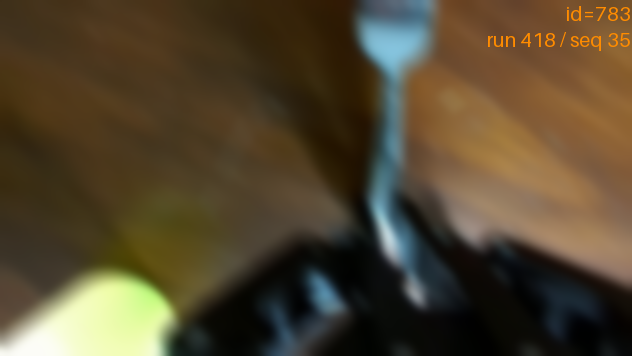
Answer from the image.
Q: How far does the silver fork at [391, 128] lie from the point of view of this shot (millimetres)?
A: About 154 mm.
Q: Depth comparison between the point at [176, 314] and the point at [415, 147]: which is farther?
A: The point at [176, 314].
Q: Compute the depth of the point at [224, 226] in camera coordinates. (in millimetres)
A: About 182 mm.
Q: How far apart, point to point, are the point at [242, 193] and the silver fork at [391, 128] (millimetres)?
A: About 76 mm.
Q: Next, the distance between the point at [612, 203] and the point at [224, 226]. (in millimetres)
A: About 190 mm.
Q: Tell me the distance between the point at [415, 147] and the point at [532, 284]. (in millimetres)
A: About 76 mm.
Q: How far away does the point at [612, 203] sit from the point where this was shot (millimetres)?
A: About 175 mm.
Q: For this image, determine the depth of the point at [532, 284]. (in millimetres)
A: About 109 mm.
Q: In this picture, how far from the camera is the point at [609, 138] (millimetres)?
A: About 163 mm.
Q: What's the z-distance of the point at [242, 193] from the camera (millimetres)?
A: About 175 mm.
